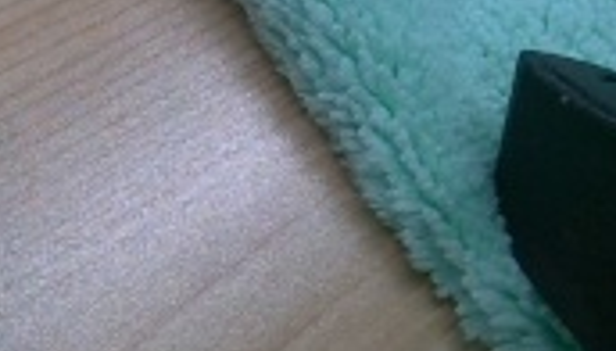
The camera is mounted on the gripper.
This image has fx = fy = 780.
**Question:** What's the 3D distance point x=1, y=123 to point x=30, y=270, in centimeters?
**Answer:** Approximately 2.1cm.

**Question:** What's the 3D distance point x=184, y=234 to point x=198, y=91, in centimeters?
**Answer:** Approximately 2.1cm.

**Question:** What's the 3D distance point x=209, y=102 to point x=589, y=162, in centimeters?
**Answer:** Approximately 5.0cm.

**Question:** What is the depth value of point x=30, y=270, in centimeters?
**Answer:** Approximately 9.6cm.

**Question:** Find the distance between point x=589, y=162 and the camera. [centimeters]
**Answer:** Approximately 8.3cm.

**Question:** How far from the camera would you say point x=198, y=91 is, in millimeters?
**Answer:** Approximately 110mm.

